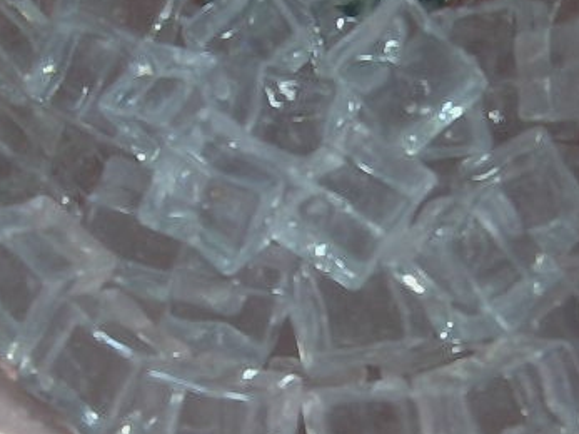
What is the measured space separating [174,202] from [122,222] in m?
0.012

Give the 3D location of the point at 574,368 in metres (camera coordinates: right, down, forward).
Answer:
(0.054, 0.029, 0.145)

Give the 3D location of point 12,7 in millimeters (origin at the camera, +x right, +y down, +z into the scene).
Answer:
(-63, -47, 179)

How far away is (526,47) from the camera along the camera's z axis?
0.184 metres

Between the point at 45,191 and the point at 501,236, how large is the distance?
0.316 feet

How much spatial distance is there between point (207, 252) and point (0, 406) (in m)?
0.060

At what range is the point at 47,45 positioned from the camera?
0.579 feet

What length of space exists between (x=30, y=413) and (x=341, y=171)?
7.7 cm

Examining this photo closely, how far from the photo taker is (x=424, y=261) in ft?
0.520

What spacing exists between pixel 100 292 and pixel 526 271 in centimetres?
8.7

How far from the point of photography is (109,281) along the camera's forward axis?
0.543 ft

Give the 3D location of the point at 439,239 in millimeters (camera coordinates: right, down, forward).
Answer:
(31, 5, 158)

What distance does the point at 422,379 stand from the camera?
0.146m

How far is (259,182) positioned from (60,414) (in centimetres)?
6.2

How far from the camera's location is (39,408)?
13.8 centimetres

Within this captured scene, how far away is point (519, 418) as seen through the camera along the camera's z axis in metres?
0.139

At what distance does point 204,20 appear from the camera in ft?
0.597

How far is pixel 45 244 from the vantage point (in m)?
0.154
